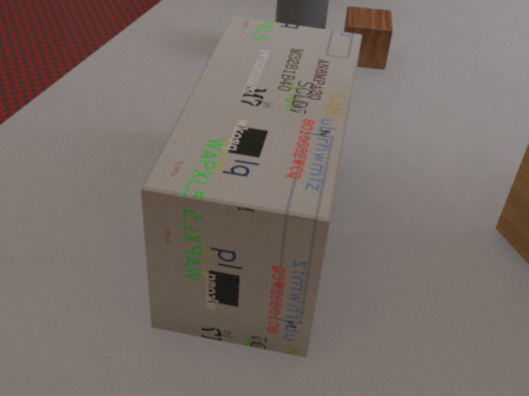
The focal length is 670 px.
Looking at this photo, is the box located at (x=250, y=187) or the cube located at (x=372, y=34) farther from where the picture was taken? The cube.
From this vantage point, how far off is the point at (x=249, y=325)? 24.9 centimetres.
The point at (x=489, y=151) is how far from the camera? 36.6 centimetres.
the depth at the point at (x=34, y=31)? 236.3 centimetres.
